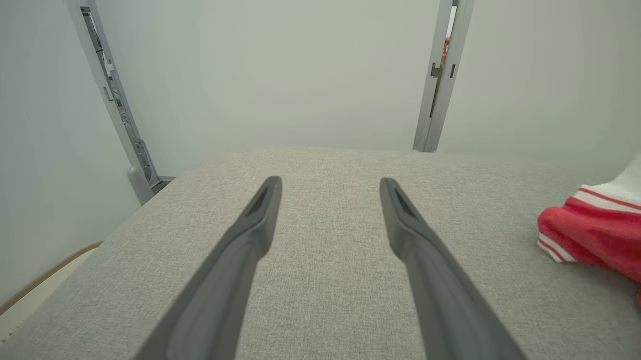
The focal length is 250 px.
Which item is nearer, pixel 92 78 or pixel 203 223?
pixel 203 223

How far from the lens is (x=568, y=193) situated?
0.343 m

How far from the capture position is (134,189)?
0.693m

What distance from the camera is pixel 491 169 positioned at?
1.352 ft

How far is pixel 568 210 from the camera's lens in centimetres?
23.0

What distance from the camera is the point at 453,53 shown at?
63.8 centimetres

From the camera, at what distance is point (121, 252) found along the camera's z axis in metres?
0.275

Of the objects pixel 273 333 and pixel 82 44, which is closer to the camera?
pixel 273 333

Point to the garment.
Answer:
(591, 229)

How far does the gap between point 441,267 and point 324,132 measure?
74.3cm

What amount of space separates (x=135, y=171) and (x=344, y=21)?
70.5 cm

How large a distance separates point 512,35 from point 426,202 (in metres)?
0.588

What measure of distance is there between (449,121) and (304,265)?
67.5 cm

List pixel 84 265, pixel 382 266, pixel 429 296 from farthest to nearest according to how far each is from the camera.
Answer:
pixel 84 265, pixel 382 266, pixel 429 296

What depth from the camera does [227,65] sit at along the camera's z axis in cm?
71.5

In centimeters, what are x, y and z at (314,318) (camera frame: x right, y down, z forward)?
(-0.6, 12.2, 20.4)

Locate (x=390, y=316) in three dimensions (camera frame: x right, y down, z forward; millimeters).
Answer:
(58, 121, 203)

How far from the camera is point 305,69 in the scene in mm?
699
